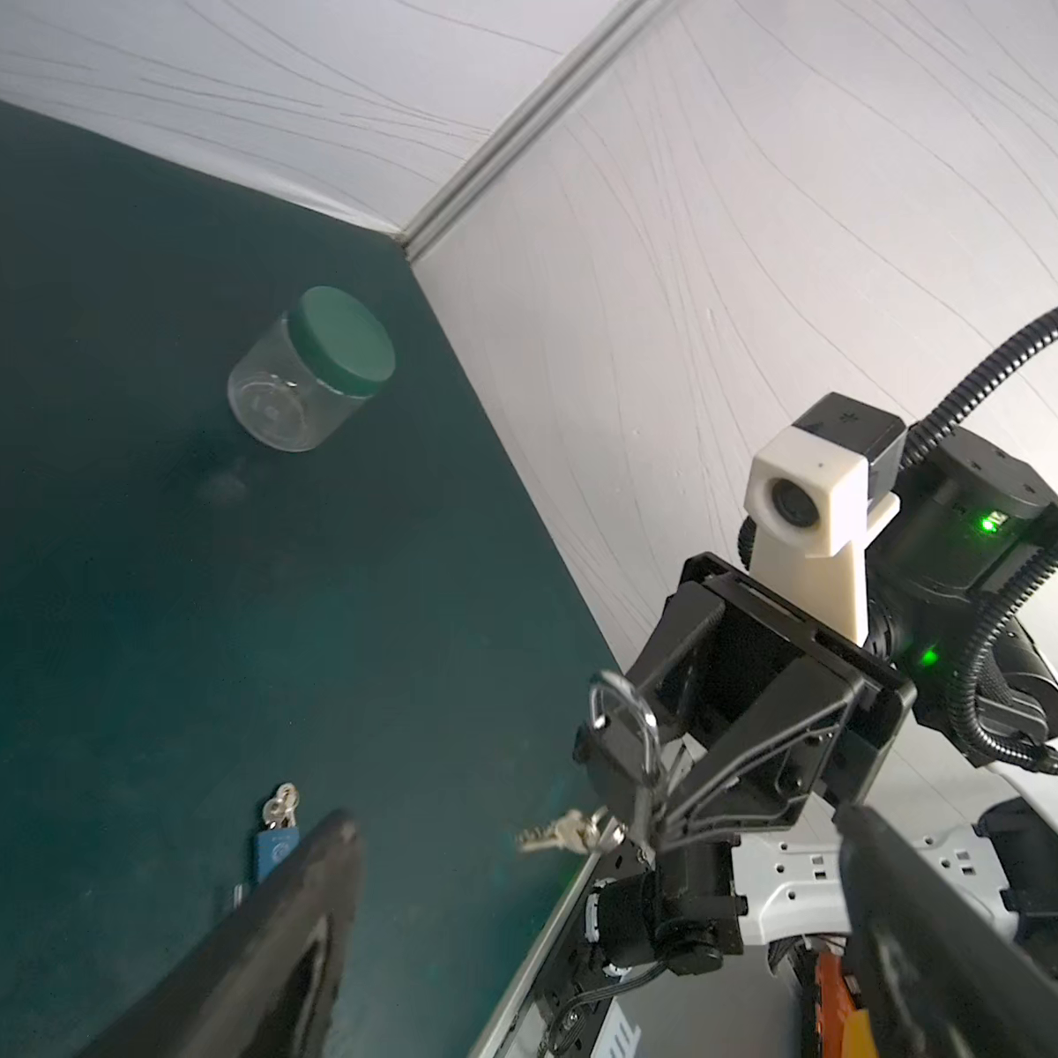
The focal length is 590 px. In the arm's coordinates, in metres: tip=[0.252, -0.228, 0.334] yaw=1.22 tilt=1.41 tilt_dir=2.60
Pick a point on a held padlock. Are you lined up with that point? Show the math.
Held padlock: at (651, 784)
Going straight down, the gripper lands: left of the image
Offset right in the image ≈ 0.075 m
Offset up in the image ≈ 0.050 m
Image right, in the arm's axes = (cos(yaw), sin(yaw)) = (cos(1.22), sin(1.22)) = (0.344, 0.939)
Image up, in the arm's axes = (-sin(yaw), cos(yaw)) = (-0.939, 0.344)
Move = offset right × image right + offset up × image up = 0.075 × (0.344, 0.939) + 0.050 × (-0.939, 0.344) = (-0.021, 0.088) m
Target = tip + move = (0.252, -0.228) + (-0.021, 0.088) = (0.231, -0.140) m
Distance to move = √((-0.021)² + 0.088²) = 0.090 m
Lined up (within 0.02 m)? 0.090 ≥ 0.02, so no
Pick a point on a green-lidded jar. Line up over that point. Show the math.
Green-lidded jar: at (311, 380)
Going straight down, the gripper lands: left of the image
Offset right in the image ≈ -0.035 m, ignoring height (the point only appears right of the landing spot because of the viewpoint)
Offset up in the image ≈ 0.358 m
Image right, in the arm's axes = (cos(yaw), sin(yaw)) = (cos(1.22), sin(1.22)) = (0.344, 0.939)
Image up, in the arm's axes = (-sin(yaw), cos(yaw)) = (-0.939, 0.344)
Move = offset right × image right + offset up × image up = -0.035 × (0.344, 0.939) + 0.358 × (-0.939, 0.344) = (-0.348, 0.090) m
Target = tip + move = (0.252, -0.228) + (-0.348, 0.090) = (-0.096, -0.138) m
Distance to move = √((-0.348)² + 0.090²) = 0.359 m
Already lined up (within 0.02 m)? 0.359 ≥ 0.02, so no
